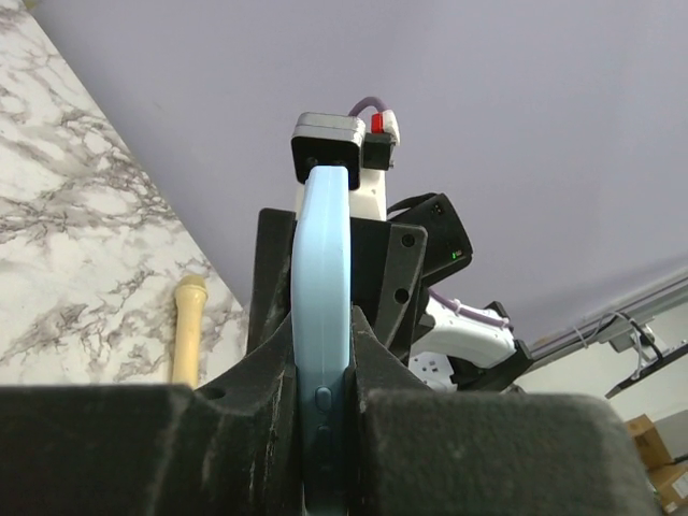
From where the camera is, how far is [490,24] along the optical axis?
2.138ft

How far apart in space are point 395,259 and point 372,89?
55.6 centimetres

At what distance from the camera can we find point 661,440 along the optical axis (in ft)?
7.828

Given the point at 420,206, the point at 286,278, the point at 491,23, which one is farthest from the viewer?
the point at 491,23

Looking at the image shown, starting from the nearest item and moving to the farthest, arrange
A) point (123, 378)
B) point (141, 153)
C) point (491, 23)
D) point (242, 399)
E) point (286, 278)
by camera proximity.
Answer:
1. point (242, 399)
2. point (286, 278)
3. point (123, 378)
4. point (491, 23)
5. point (141, 153)

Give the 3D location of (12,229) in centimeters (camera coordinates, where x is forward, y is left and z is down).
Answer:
(47.4, 38.1, -3.8)

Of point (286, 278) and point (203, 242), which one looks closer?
point (286, 278)

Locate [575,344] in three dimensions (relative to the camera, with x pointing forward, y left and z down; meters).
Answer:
(0.769, -0.421, 0.150)

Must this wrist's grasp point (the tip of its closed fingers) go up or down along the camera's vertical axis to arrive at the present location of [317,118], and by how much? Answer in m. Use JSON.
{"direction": "up", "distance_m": 0.105}

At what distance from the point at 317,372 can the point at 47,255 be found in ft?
1.767

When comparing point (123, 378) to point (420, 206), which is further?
point (123, 378)

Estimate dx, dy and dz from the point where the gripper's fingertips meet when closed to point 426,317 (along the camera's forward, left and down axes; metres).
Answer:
(0.262, -0.084, 0.034)

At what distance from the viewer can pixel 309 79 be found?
0.722 metres

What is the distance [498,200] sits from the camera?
0.738 metres

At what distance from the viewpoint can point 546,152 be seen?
2.296 feet

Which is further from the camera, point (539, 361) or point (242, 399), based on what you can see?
point (539, 361)

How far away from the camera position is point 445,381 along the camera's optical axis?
0.569 metres

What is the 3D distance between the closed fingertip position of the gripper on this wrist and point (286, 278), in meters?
0.090

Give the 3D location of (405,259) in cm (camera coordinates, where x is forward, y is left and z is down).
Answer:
(23.7, -3.3, -0.2)

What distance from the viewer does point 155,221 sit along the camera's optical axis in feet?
2.341

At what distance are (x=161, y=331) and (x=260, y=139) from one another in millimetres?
379

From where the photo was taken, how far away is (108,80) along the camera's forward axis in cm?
76.3

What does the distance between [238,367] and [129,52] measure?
2.801 feet

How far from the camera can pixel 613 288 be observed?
0.759 metres

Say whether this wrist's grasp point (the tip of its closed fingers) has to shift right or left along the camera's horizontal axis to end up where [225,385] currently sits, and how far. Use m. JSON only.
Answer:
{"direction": "left", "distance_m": 0.017}

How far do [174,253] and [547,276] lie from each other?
66.5cm

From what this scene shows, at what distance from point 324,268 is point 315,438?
37 mm
